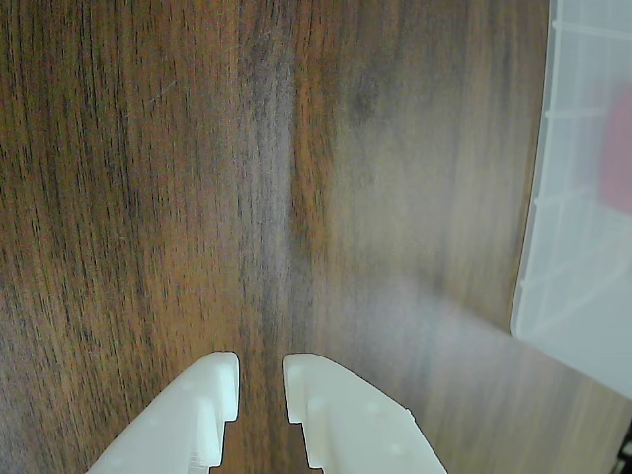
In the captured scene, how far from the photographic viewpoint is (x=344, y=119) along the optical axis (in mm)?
127

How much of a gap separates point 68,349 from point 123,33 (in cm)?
7.8

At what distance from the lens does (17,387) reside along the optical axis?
0.09 metres

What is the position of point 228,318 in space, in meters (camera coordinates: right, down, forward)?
(-0.023, 0.028, 0.129)

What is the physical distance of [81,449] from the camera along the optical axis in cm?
11.1

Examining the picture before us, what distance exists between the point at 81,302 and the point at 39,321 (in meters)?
0.01

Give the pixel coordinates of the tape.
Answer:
(620, 148)

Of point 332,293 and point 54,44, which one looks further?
point 332,293

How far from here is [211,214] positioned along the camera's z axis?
4.43 inches

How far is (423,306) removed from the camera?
19.2 centimetres

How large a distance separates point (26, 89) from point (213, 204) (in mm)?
55

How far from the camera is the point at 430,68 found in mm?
141

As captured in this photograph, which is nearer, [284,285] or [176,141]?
[176,141]

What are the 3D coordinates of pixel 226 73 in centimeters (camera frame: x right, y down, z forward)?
(-1.9, -3.5, 10.0)

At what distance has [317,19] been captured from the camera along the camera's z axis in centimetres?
10.9

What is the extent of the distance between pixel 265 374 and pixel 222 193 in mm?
69

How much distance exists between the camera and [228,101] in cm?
10.3

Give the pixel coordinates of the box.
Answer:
[578,217]

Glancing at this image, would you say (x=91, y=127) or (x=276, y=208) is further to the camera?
(x=276, y=208)
